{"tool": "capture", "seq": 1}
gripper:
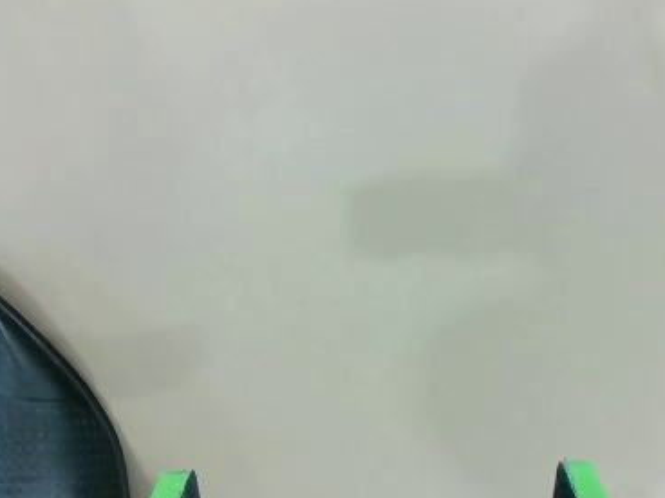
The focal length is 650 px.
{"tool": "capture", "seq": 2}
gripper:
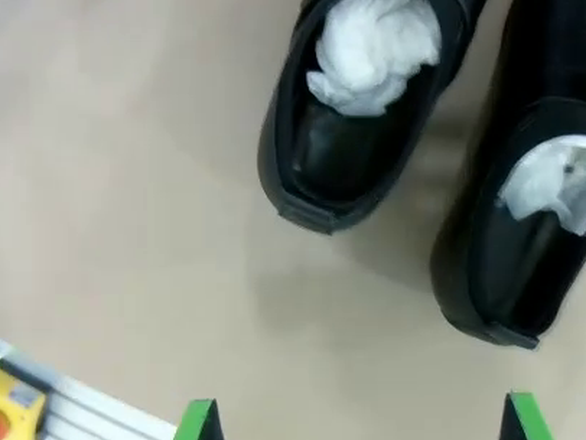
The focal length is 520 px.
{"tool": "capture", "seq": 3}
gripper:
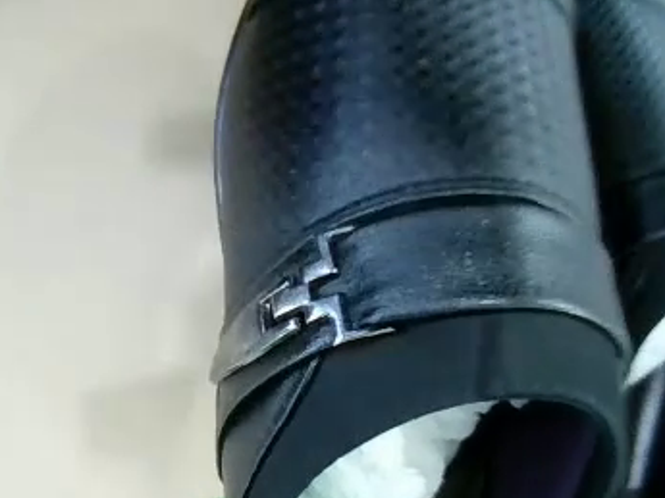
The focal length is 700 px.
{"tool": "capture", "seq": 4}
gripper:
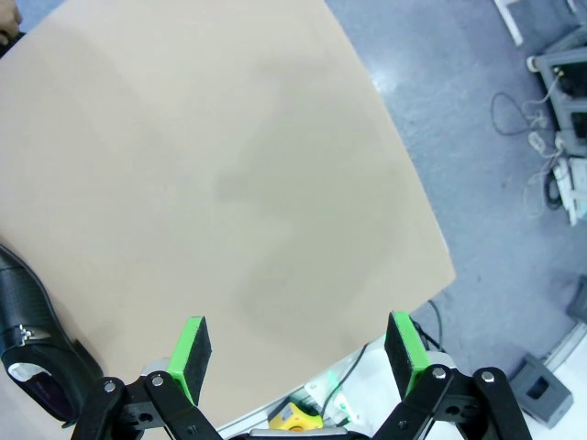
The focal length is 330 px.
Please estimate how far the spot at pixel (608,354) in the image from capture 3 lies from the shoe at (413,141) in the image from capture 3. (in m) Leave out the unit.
0.052
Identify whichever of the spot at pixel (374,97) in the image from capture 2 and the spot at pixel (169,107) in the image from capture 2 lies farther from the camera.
spot at pixel (169,107) in the image from capture 2
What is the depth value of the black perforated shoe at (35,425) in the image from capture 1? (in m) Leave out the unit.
0.301
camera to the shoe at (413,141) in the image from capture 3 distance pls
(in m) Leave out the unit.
0.130
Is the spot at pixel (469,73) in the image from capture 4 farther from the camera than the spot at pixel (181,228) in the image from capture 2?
yes
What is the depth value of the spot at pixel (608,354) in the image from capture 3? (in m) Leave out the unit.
0.119
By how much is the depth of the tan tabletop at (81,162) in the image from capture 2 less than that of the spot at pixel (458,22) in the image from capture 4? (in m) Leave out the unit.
0.927
